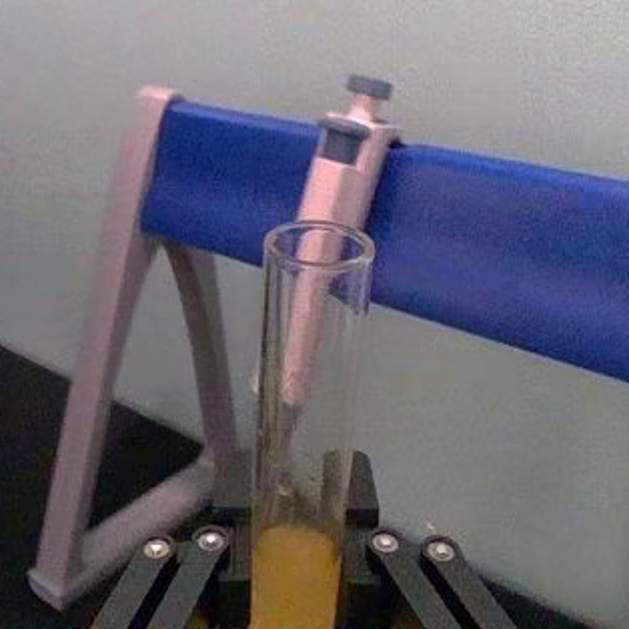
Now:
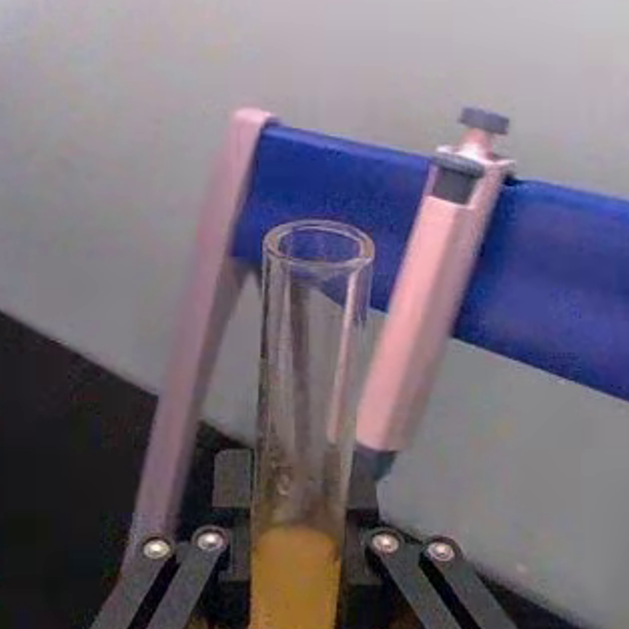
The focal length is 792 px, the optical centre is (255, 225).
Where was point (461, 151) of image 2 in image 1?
[348, 115]
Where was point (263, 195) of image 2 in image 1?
[169, 171]
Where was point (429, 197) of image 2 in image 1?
[319, 158]
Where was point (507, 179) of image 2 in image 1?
[393, 142]
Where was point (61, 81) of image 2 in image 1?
out of view
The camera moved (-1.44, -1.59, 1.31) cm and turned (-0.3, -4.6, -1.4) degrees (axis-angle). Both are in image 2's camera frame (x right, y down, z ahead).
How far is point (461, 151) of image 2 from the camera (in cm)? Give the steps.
Match in image 1: (348, 115)
Lens distortion: small
Without the rotation = (348, 115) rotated by (0.3, 4.6, 1.4) degrees = (416, 112)
Shift in x = 416 - 461 = -45 px
Pixels from centre = 416 - 255 = 161 px
Depth = (focal length × move right - pixels from centre × move ahead) / shift = (792 × (-1.44) - 161 × 1.31) / (-45) = (-1140.48 - 210.91) / (-45) = -1351.39 / (-45) = 30.0 cm
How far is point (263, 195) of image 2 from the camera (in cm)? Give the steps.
Match in image 1: (169, 171)
Lens distortion: small
Without the rotation = (169, 171) rotated by (0.3, 4.6, 1.4) degrees = (234, 166)
Shift in x = 234 - 263 = -29 px
Pixels from centre = 234 - 255 = -21 px
Depth = (focal length × move right - pixels from centre × move ahead) / shift = (792 × (-1.44) - (-21) × 1.31) / (-29) = (-1140.48 - (-27.51)) / (-29) = -1112.97 / (-29) = 38.4 cm
